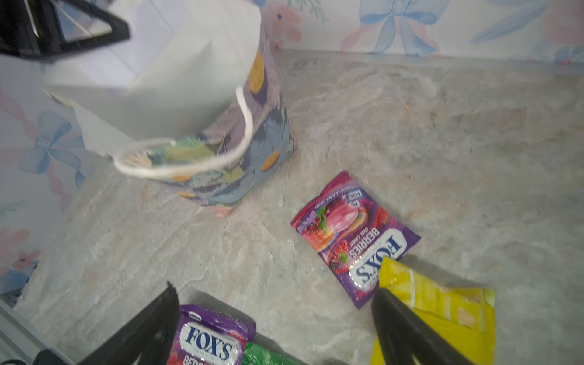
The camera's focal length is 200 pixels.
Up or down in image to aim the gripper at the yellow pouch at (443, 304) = Down.
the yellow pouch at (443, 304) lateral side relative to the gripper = Right.
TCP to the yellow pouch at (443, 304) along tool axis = 0.101 meters.
